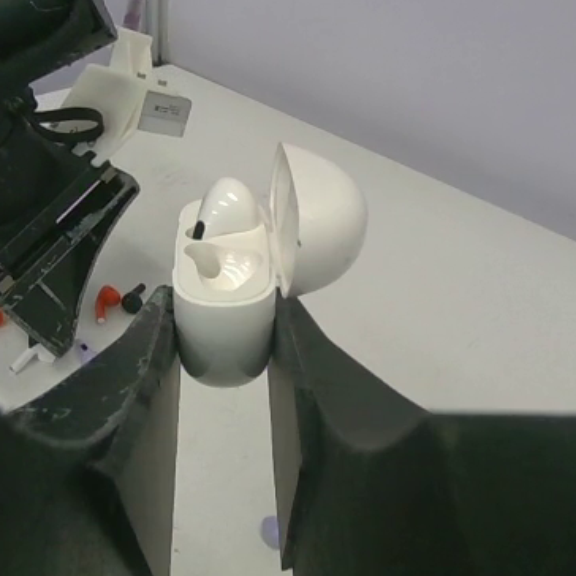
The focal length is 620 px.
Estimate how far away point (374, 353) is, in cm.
43.1
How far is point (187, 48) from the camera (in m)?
0.91
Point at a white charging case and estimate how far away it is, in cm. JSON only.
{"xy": [306, 241], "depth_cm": 11.1}
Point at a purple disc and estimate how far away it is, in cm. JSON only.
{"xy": [268, 534], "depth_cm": 31.0}
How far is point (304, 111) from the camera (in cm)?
79.3
